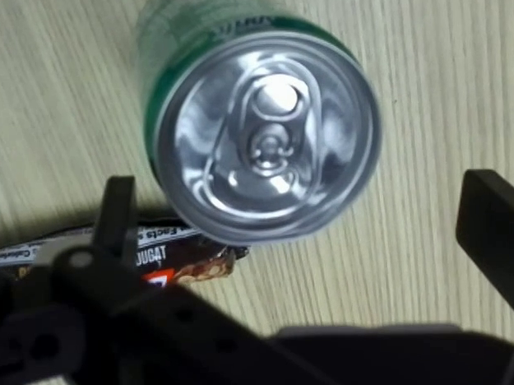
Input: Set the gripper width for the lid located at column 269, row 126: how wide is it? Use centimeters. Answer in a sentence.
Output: The width across the lid located at column 269, row 126 works out to 5.2 centimeters.
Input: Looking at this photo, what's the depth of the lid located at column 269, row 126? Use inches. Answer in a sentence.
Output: Relative to the camera, the lid located at column 269, row 126 sits at a depth of 5.4 inches.
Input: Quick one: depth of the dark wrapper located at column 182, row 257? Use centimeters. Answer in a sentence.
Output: From the lens, the dark wrapper located at column 182, row 257 is about 25.0 centimeters away.
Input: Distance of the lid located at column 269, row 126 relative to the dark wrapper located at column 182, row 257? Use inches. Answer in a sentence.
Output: The vector from the dark wrapper located at column 182, row 257 to the lid located at column 269, row 126 has a length of 5.0 inches.
